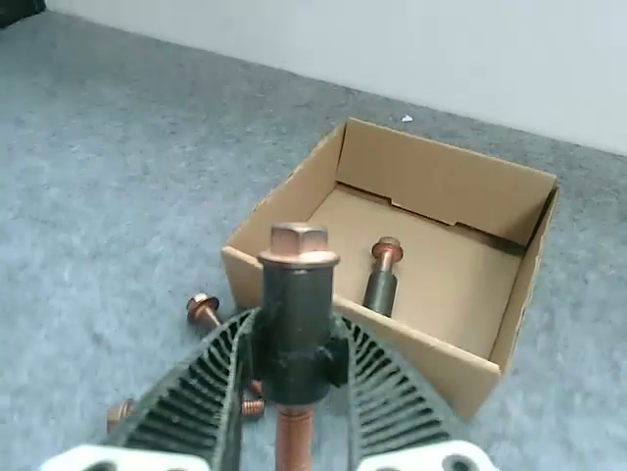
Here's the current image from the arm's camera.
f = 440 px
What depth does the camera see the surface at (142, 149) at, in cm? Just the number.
40
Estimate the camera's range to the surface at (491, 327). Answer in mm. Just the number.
265
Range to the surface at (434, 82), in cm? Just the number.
43
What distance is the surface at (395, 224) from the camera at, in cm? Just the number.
33
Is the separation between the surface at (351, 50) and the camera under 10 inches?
No.
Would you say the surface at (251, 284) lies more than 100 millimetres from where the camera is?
Yes.
